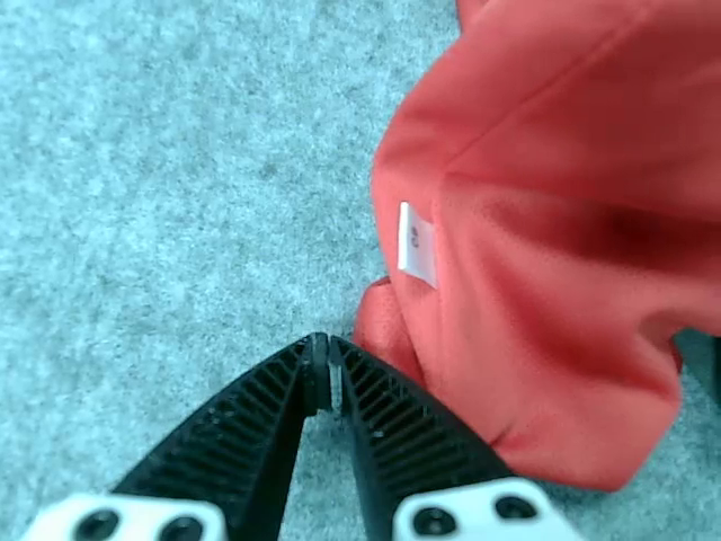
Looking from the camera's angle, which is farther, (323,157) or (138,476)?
(323,157)

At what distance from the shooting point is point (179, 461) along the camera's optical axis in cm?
8.8

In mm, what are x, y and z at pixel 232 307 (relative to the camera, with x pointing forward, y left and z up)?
(139, 31, -12)

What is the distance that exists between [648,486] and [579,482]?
2.6 centimetres

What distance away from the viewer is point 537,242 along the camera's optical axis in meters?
0.124

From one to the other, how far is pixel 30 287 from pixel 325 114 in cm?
9.2

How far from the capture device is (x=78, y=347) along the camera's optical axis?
136 mm

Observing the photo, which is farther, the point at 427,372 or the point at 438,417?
the point at 427,372

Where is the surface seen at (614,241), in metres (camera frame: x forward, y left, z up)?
(0.125, -0.065, 0.005)

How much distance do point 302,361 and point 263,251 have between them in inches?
1.47

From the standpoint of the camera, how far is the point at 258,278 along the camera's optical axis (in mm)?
140

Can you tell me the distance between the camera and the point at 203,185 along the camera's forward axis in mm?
141

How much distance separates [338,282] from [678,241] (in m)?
0.084

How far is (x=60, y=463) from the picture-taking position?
5.23 inches

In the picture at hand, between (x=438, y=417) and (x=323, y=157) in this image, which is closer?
(x=438, y=417)

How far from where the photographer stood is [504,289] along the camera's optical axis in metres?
0.125

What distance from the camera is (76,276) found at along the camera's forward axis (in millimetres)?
138

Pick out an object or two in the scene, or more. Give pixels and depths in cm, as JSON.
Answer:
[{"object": "small white tag", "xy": [416, 242], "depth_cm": 12.4}]
